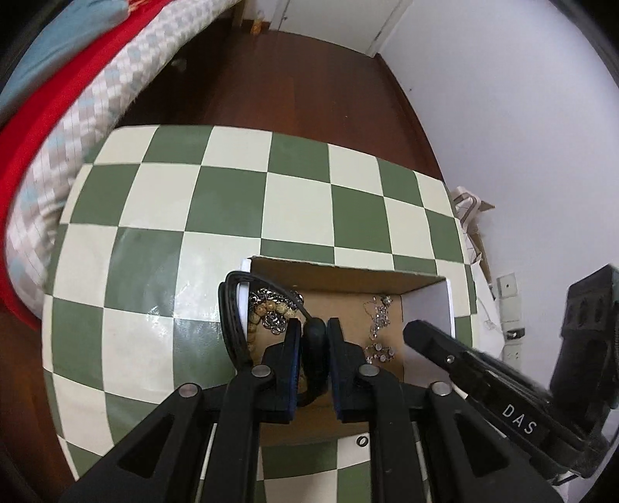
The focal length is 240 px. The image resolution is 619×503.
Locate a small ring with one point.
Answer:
[363, 440]

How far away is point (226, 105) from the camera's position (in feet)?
2.556

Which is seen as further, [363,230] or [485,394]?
[363,230]

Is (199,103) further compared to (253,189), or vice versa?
(199,103)

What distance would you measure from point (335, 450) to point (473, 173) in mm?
1077

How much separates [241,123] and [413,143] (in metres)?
0.923

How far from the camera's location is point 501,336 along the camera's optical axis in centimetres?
57.1

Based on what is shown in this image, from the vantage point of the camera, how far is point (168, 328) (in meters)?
0.167

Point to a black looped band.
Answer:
[231, 309]

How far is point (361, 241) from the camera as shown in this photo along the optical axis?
0.254 meters

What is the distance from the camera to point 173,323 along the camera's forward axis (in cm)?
17.0

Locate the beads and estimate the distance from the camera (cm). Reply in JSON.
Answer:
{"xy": [270, 308], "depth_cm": 18.5}

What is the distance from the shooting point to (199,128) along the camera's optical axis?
9.03 inches

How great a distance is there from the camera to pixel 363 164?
0.963 ft

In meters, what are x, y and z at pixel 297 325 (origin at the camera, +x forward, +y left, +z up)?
(0.110, 0.007, -0.030)

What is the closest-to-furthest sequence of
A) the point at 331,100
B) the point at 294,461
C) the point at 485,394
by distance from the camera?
the point at 485,394
the point at 294,461
the point at 331,100

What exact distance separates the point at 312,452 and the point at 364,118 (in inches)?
50.42

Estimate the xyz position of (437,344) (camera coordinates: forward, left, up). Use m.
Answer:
(0.126, -0.078, -0.051)

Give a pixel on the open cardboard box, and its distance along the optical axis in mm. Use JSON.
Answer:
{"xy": [348, 276], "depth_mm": 179}

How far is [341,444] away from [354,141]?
105.1 centimetres

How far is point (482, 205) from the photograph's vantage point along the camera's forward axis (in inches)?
25.44
